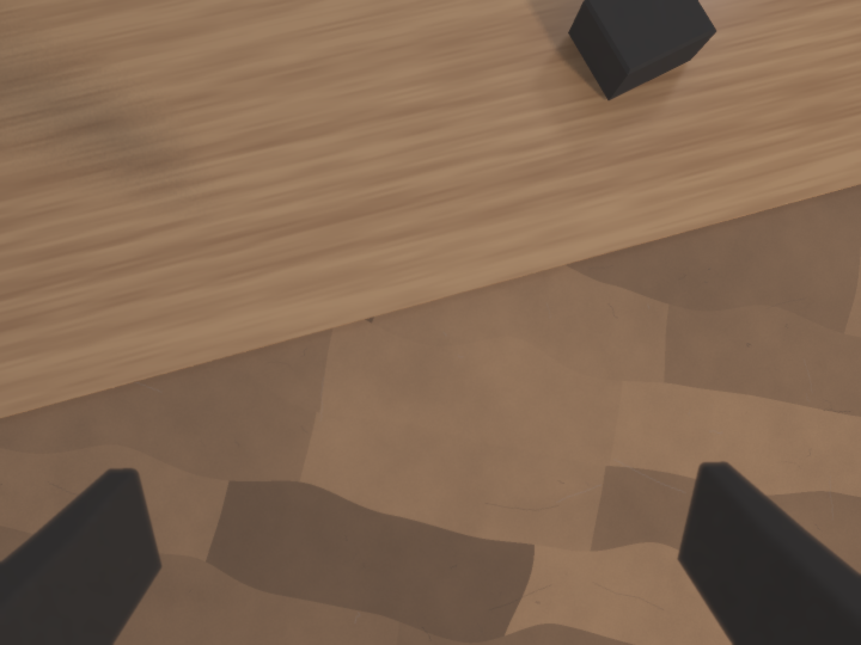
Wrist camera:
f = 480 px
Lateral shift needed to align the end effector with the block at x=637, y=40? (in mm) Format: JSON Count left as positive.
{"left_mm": -102}
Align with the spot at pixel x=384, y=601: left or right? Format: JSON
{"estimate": "left"}
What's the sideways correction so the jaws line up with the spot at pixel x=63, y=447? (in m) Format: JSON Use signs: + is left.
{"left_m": 0.161}
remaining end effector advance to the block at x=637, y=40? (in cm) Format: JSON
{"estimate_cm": 18.1}
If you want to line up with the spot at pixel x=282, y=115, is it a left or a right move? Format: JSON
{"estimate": "left"}
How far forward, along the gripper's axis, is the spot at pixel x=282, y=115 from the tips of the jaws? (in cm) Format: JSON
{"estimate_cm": 18.4}
